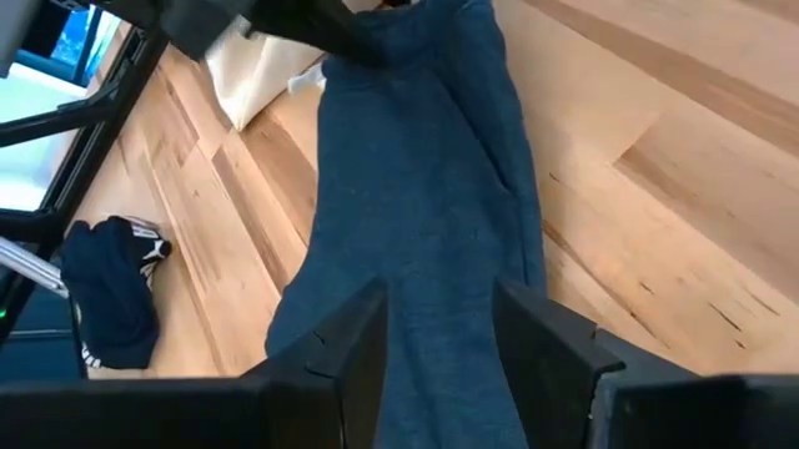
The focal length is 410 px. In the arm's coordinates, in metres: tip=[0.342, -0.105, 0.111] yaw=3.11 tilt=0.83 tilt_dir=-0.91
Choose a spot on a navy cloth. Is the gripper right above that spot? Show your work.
Navy cloth: at (428, 218)
Where the gripper would land: (558, 310)
Offset right in the picture ~ -0.066 m
Offset up in the picture ~ 0.053 m
Picture right, in the arm's axes = (cos(yaw), sin(yaw)) = (cos(3.11), sin(3.11)) = (-1.000, 0.032)
Picture up, in the arm's axes = (-sin(yaw), cos(yaw)) = (-0.032, -1.000)
Move = offset right * picture right + offset up * picture up = -0.066 * (-1.000, 0.032) + 0.053 * (-0.032, -1.000) = (0.064, -0.055) m
Target = tip + move = (0.342, -0.105) + (0.064, -0.055) = (0.406, -0.160) m
Distance to move = sqrt(0.064**2 + (-0.055)**2) = 0.084 m
Lined up (within 0.02 m)? 0.084 >= 0.02, so no
